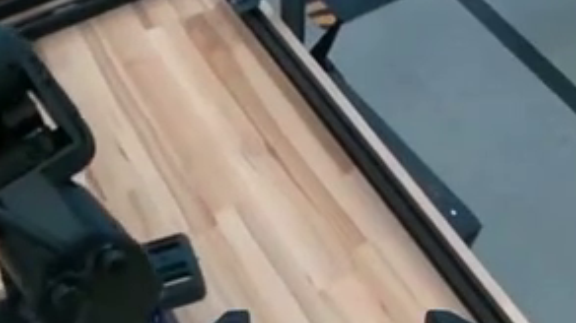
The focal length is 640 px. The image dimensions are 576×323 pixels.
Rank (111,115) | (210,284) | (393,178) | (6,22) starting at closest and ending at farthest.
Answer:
(210,284) < (393,178) < (111,115) < (6,22)

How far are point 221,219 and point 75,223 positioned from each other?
0.355 metres

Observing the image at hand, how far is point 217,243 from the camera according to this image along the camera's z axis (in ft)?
2.049

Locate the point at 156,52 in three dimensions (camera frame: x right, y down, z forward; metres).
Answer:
(-0.156, -0.128, 0.775)

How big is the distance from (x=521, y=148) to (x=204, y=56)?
4.095 feet

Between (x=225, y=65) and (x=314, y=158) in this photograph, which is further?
(x=225, y=65)

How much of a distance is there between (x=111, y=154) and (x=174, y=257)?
28.5 centimetres

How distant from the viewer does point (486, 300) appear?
57.9cm

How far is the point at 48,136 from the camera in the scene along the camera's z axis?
31.9 centimetres

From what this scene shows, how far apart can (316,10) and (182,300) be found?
5.755 feet

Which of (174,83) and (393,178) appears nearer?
(393,178)

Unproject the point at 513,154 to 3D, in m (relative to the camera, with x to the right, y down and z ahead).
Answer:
(0.615, -0.016, 1.758)

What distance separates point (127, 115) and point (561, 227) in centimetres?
127.9

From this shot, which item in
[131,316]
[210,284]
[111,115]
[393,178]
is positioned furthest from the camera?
[111,115]

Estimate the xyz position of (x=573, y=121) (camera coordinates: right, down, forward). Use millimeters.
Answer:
(804, -112, 1828)

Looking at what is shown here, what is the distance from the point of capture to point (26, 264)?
29.2 centimetres

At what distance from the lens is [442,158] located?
174.9 cm

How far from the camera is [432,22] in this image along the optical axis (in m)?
2.055

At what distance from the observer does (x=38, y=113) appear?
1.068 ft

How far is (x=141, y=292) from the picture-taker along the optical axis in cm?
32.1

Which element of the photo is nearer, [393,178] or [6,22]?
[393,178]

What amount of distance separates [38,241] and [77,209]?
0.025 meters

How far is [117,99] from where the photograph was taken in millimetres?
732
